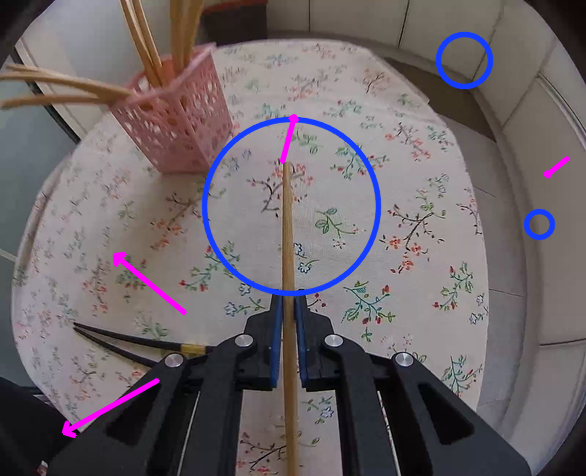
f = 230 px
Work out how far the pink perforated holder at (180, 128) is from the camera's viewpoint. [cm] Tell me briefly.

15.7 centimeters.

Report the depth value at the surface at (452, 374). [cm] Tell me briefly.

The depth is 13.0 centimeters.

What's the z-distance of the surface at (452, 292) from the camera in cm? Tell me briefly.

That's 15.5 centimeters.

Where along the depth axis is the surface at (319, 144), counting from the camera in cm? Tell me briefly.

Looks like 21.1 centimeters.

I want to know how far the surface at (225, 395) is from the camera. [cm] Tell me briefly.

Depth: 5.3 centimeters.

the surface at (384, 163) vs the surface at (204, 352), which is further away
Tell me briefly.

I think the surface at (384, 163).

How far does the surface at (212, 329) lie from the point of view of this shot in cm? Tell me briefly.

Approximately 15.8 centimeters.

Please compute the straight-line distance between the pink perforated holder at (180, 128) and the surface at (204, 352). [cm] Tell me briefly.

The distance is about 18.3 centimeters.

